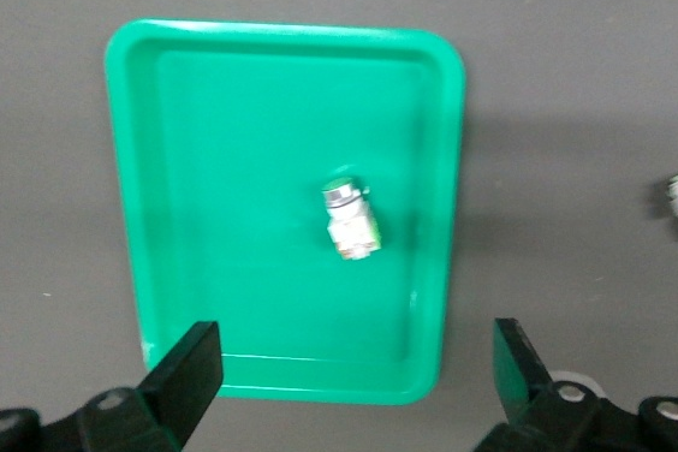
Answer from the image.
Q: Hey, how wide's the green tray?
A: Edge to edge, the green tray spans 264 millimetres.
